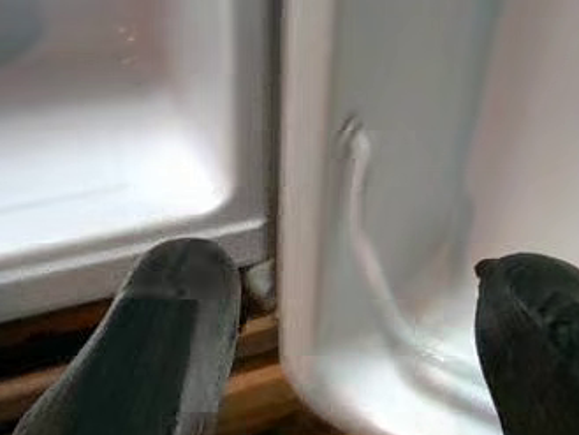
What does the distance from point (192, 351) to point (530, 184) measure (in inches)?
6.13

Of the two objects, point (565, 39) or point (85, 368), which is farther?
point (565, 39)

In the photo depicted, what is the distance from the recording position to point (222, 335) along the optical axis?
0.274 feet

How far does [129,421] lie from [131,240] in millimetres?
252

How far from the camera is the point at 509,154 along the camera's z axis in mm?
201

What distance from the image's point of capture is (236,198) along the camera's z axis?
30.8 cm

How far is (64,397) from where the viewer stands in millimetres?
64

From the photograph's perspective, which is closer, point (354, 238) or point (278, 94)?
point (354, 238)

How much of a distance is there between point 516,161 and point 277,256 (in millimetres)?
146

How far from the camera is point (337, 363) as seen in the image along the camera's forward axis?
19.5cm

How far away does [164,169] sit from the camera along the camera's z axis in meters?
0.340

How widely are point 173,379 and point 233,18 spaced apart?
0.220 meters

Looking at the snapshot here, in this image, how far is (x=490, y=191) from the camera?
0.208 meters

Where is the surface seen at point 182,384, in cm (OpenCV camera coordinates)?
(-1.0, 1.5, 6.4)

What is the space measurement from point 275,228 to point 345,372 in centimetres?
13.0

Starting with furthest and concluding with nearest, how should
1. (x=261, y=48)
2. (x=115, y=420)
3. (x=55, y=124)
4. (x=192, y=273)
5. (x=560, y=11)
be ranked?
(x=55, y=124) > (x=261, y=48) > (x=560, y=11) > (x=192, y=273) > (x=115, y=420)

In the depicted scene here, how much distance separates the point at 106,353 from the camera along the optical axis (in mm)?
67

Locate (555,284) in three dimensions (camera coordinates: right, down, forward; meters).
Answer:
(0.030, 0.008, 0.081)

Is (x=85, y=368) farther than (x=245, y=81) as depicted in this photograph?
No

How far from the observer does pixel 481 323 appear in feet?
0.327

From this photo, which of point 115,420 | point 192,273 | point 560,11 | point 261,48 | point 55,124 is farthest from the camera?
point 55,124

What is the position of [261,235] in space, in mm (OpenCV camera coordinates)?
(-12, 8, 312)

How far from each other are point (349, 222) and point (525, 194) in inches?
2.35
